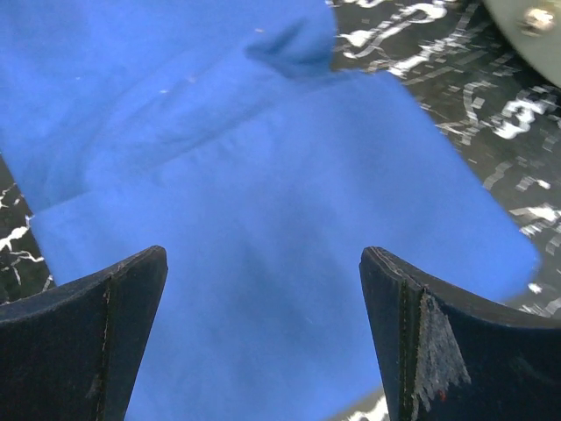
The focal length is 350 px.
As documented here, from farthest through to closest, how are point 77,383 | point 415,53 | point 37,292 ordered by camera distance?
point 415,53 → point 37,292 → point 77,383

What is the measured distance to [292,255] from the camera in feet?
0.729

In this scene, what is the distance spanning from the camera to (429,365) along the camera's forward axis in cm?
8.4

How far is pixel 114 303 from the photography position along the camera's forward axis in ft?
0.326

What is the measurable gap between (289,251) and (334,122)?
0.090m

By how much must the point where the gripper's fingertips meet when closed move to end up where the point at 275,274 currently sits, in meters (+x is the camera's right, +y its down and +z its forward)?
(0.005, 0.022, 0.074)

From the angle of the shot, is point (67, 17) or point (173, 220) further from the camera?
point (67, 17)

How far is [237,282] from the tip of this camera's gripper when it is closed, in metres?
0.084

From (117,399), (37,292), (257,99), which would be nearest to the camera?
(117,399)

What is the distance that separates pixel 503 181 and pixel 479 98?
7.8 cm

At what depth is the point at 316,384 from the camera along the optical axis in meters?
0.219

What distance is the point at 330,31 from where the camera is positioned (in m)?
0.280

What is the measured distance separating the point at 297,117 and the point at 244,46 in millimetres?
76

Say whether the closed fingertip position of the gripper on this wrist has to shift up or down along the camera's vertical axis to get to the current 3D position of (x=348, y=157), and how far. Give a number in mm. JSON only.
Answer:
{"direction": "up", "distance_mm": 53}

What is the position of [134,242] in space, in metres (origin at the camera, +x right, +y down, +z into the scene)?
(-0.099, 0.019, 0.232)

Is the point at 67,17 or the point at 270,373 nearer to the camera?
the point at 270,373

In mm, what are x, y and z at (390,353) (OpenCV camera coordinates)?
(36, 45, 111)

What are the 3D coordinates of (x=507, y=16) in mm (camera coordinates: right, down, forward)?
(189, -165, 284)

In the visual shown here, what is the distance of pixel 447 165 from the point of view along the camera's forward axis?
23.1 cm

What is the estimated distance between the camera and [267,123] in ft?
0.756

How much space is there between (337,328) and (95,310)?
6.47 inches

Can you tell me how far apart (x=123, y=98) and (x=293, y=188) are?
0.168 meters

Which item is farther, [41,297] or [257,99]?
[257,99]

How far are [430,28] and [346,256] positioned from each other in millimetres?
245

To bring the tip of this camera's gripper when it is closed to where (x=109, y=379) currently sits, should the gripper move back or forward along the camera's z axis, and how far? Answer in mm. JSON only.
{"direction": "back", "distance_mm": 53}

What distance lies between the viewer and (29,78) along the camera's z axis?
1.025ft

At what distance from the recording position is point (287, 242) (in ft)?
0.732
